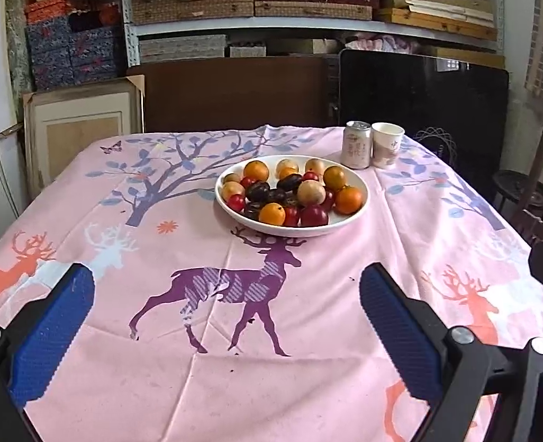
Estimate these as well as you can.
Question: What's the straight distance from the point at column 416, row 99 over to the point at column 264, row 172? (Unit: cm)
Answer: ~107.9 cm

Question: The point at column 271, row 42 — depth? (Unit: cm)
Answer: ~141.9 cm

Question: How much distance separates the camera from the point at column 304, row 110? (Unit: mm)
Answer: ~1388 mm

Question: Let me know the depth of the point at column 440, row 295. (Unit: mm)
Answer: ~371 mm

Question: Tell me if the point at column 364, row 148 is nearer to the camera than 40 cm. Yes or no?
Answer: no

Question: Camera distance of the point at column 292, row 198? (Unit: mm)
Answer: ~512 mm

